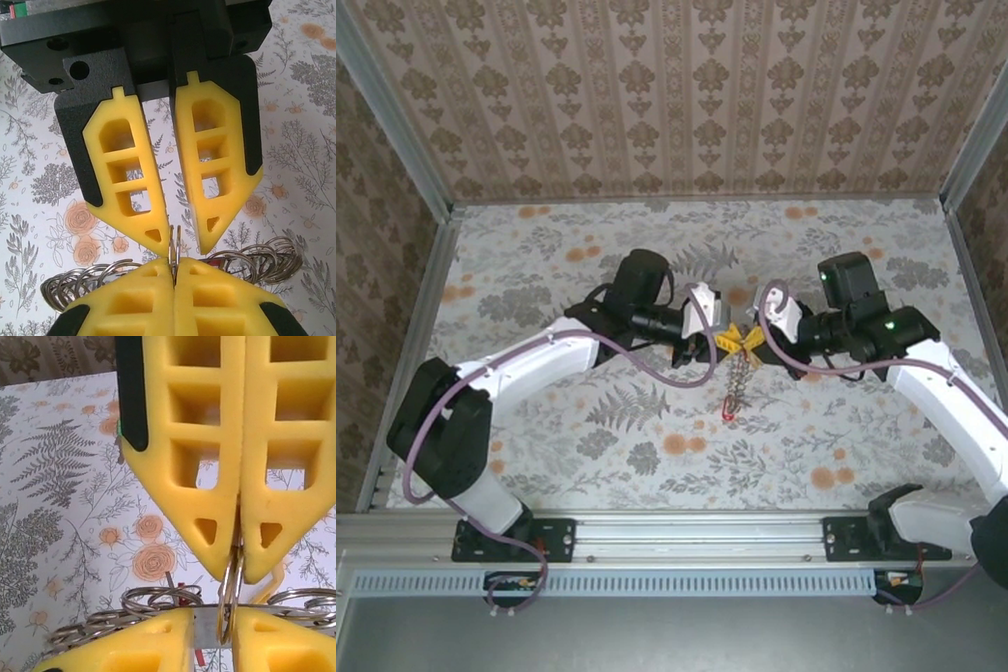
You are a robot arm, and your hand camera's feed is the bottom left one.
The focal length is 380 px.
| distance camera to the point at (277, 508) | 7.7 cm |
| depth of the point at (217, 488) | 7.9 cm |
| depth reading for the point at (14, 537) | 39.3 cm |
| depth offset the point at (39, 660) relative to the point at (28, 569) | -5.8 cm |
